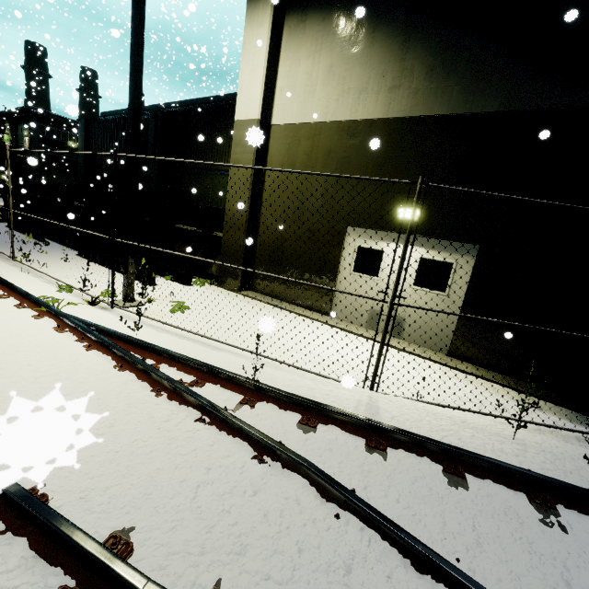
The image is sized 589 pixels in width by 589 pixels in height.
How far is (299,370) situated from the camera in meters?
4.73

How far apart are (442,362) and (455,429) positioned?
113 inches

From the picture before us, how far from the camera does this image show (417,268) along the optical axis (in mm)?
6809

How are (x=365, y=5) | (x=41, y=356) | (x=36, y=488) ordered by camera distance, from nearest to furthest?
(x=36, y=488) → (x=41, y=356) → (x=365, y=5)

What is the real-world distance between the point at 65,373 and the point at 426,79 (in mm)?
8314

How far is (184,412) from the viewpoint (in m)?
3.14

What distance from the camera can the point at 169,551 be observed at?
1843 millimetres

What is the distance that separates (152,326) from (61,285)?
9.33ft

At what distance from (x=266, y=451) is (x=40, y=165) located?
7201 cm

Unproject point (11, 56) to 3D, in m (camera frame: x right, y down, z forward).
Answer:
(-12.12, -10.19, 12.62)

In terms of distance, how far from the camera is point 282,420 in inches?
128

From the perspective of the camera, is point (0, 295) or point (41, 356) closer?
point (41, 356)

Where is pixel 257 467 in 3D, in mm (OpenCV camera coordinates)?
(-328, 1516, 2588)

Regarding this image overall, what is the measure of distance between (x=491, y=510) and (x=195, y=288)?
27.5 feet

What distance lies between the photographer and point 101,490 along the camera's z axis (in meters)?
2.17

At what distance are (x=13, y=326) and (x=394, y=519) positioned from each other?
5.63m

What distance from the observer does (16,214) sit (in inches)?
647

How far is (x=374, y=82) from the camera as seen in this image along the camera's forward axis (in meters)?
6.87

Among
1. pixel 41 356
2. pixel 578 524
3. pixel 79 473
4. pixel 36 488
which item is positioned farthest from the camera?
pixel 41 356

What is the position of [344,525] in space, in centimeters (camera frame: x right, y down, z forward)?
(37, 172, 219)

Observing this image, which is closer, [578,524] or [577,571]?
[577,571]

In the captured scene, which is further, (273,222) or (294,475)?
(273,222)

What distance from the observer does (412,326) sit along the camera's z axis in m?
7.00
